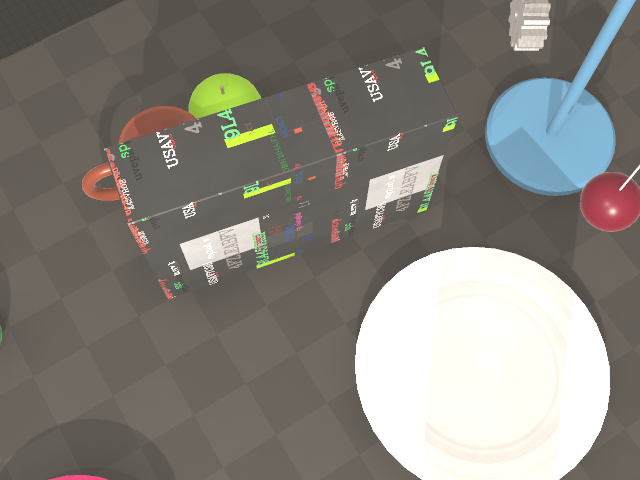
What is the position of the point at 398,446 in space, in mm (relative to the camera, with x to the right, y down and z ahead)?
(57, 151, 613)

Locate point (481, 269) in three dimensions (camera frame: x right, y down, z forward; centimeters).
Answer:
(12.8, 2.3, 66.5)

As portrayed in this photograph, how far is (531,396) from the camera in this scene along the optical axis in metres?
0.638

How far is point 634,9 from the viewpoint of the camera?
0.771 m

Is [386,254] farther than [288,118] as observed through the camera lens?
Yes

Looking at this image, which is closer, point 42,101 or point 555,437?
point 555,437

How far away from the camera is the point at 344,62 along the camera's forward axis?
0.747 m

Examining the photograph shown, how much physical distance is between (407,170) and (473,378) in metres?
0.171

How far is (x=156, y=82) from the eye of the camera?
2.419ft

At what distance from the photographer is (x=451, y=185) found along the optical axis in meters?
0.705

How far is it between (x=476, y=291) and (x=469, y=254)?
30 mm

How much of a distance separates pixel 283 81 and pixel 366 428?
309mm

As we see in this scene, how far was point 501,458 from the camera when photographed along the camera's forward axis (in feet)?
2.022

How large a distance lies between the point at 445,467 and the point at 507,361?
0.097 metres

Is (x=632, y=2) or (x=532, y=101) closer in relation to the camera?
(x=632, y=2)

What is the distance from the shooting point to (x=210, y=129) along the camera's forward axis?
21.35 inches

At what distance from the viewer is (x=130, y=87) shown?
735 millimetres

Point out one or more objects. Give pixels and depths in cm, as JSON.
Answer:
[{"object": "box", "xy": [285, 171], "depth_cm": 53.2}, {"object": "ball", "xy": [610, 202], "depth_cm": 55.7}]
